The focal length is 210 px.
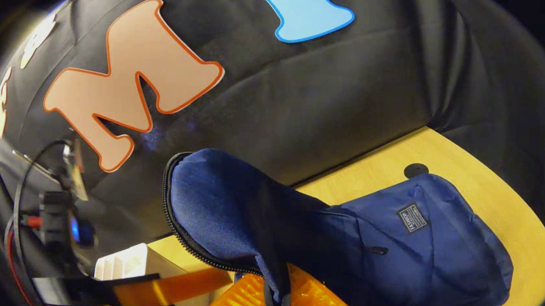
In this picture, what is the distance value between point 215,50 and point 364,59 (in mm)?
251

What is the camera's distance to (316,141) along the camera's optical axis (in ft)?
1.325

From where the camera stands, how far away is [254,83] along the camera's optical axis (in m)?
0.327

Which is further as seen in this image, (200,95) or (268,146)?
(268,146)

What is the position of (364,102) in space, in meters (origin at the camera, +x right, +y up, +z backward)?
(0.174, 0.115, -0.358)

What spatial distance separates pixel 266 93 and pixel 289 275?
1.011 feet

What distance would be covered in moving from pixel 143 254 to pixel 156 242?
0.401m

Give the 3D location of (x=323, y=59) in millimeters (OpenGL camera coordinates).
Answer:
(82, 182, -308)

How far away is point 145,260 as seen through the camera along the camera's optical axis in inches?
9.92

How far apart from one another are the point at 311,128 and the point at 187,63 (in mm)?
260

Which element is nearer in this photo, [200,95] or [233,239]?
[233,239]

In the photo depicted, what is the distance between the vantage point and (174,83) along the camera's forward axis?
30.4cm

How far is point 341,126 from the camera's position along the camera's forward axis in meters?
0.387

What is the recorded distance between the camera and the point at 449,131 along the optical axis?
0.371 metres

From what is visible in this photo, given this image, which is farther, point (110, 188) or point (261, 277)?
point (110, 188)

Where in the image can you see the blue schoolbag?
[423,252]

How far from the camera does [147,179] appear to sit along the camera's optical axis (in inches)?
15.99

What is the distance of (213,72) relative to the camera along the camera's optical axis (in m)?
0.307
